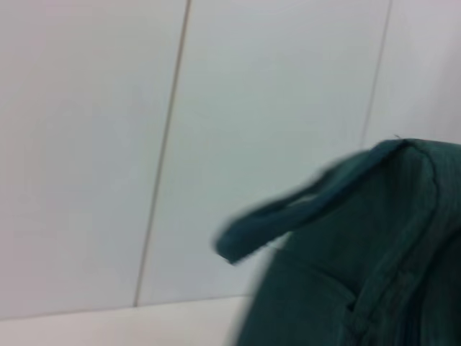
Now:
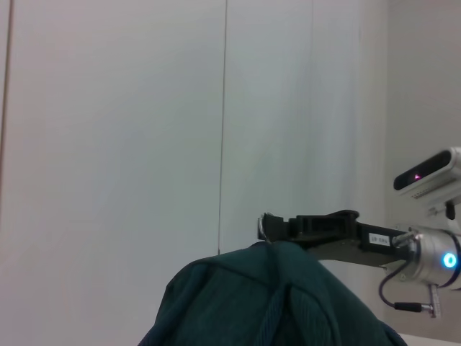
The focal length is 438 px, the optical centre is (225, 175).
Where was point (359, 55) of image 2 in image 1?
out of view
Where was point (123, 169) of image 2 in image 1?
[277, 104]
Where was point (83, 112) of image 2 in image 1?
[251, 43]
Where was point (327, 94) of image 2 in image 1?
out of view
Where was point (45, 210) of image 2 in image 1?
[207, 127]
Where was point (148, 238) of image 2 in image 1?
[289, 175]
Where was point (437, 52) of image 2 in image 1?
out of view
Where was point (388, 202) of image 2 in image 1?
out of view
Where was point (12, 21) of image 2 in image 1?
out of view
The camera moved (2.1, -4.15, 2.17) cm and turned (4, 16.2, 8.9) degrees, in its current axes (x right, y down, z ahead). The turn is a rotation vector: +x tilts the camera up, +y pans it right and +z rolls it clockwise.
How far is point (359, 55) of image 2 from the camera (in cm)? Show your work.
Same point in image 1: out of view, so can't triangulate
Depth ≈ 132.5 cm
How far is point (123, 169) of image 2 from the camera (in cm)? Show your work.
Same point in image 1: (277, 104)
Lens distortion: small
With the camera's turn undone = (277, 104) rotated by (-4, -16.2, -8.9) degrees = (143, 137)
Disparity in y = 137 - 169 = -32 px
Pixels from centre = 137 - 175 = -38 px
Depth = (focal length · move down - pixels from centre · move ahead) / disparity = (438 · (-4.15) - (-38) · 2.17) / (-32) = (-1817.7 - (-82.46)) / (-32) = -1735.24 / (-32) = 54.2 cm
